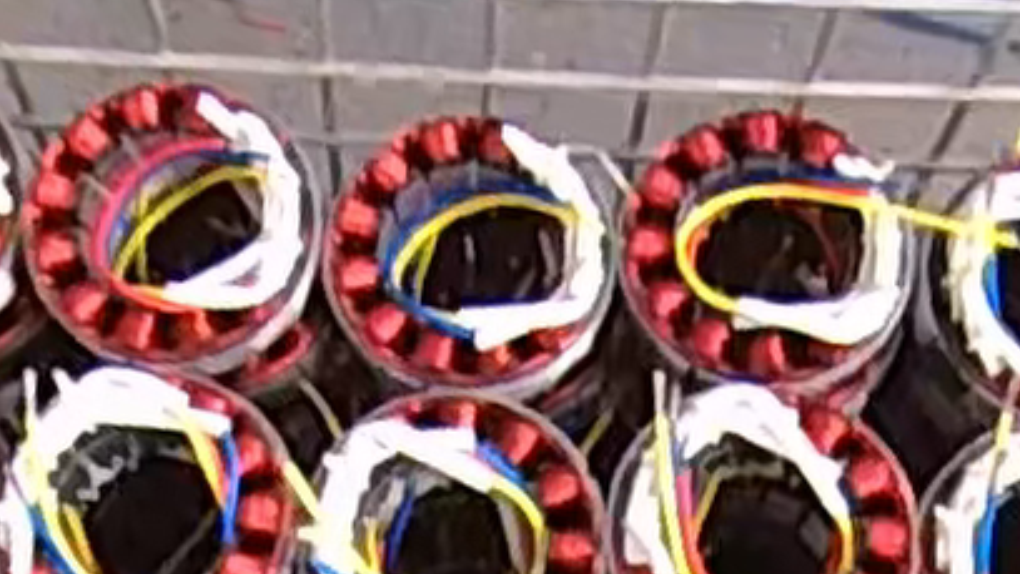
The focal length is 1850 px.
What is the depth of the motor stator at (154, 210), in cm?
56.3
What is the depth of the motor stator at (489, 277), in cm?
56.6
